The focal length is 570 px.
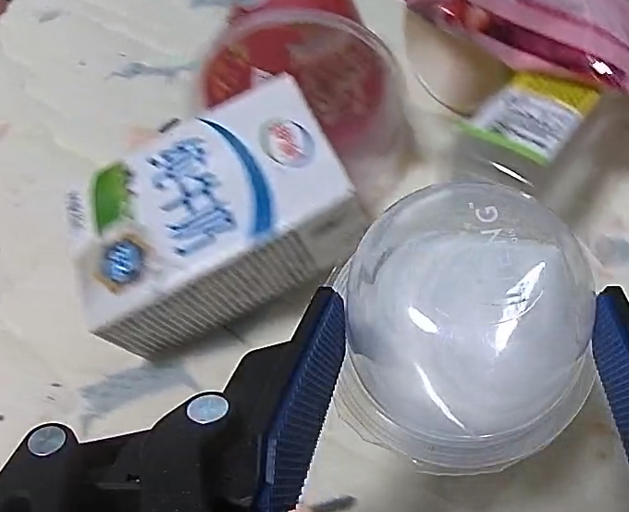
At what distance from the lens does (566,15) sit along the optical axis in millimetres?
202

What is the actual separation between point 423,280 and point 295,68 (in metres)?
0.12

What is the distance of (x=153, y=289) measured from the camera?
0.19 m

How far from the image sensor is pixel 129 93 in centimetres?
33.2

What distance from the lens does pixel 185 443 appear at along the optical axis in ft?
0.26

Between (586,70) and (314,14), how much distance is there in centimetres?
11.3

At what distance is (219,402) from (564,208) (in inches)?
8.10

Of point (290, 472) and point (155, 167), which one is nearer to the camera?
point (290, 472)

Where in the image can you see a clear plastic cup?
[466, 321]

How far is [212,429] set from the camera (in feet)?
0.27

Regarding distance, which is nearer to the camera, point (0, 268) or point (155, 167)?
point (155, 167)

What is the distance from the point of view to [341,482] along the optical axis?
0.609 feet

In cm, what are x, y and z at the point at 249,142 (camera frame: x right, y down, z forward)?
(-2.4, -4.0, 20.4)

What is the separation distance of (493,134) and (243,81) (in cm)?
10.1

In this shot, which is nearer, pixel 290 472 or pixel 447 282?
pixel 290 472

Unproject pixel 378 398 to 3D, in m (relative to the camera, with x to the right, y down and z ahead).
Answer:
(0.014, 0.033, 0.130)

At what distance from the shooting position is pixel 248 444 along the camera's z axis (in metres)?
0.08

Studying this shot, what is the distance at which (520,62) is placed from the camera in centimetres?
21.8
